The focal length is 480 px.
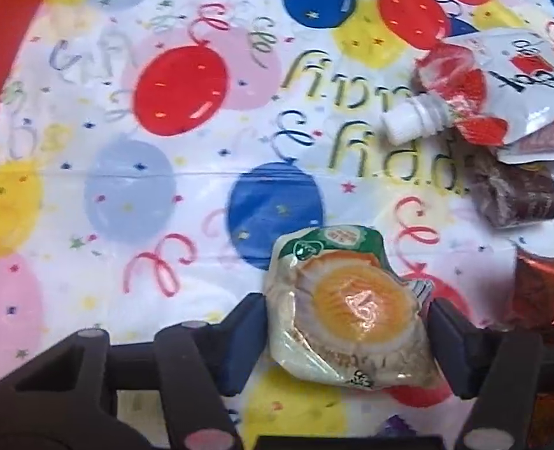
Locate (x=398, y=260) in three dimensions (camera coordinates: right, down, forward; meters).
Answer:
(0.048, 0.014, 0.186)

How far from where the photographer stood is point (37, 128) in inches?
7.56

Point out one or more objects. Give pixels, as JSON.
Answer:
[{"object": "clear round orange-centred jelly pouch", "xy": [352, 313]}]

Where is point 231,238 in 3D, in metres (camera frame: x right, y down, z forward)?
(-0.018, 0.005, 0.182)

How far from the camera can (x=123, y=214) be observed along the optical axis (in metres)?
0.182

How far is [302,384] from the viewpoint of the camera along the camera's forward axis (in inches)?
6.47

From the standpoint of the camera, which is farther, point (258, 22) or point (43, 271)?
point (258, 22)

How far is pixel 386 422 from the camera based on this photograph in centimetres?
16.1

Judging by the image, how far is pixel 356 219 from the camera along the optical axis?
0.623 feet

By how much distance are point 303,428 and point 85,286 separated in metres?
0.095

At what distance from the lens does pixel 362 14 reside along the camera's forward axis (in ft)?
0.771

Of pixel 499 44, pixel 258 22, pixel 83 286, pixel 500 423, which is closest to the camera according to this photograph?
pixel 500 423

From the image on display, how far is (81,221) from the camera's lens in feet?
0.587

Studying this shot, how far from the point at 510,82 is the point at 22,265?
21.5 centimetres

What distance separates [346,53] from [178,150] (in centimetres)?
9.6

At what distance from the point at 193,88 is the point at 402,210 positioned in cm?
10.7

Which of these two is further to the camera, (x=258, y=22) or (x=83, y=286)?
(x=258, y=22)

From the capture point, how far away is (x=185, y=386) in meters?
0.081
